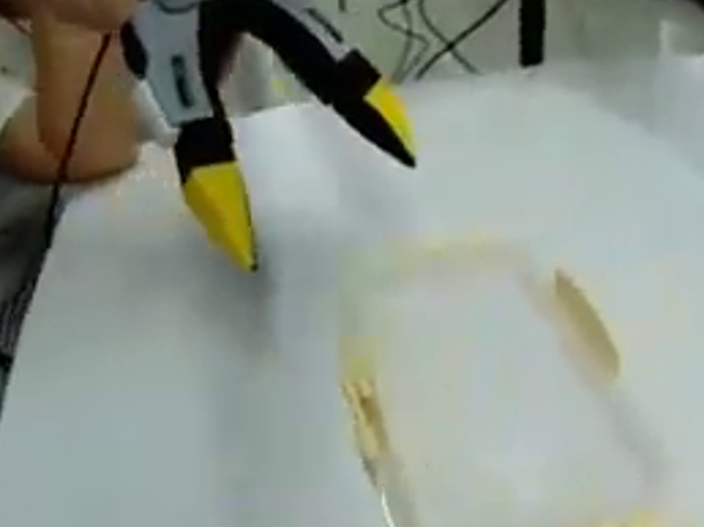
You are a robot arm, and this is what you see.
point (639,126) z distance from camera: 17 in
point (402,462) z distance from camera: 9 in
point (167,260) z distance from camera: 14 in
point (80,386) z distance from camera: 11 in
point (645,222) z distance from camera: 13 in
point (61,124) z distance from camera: 18 in
